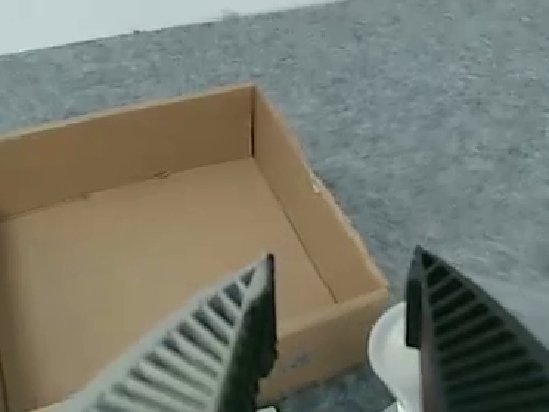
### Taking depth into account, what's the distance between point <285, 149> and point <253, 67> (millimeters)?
about 144 millimeters

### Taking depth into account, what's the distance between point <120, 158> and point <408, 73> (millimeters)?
about 231 millimeters

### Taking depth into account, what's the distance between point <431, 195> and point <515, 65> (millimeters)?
about 157 millimeters

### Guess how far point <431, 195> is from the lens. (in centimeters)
about 43.9 centimeters

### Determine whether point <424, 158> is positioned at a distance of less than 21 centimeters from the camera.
no

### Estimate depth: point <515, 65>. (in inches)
about 20.2 inches

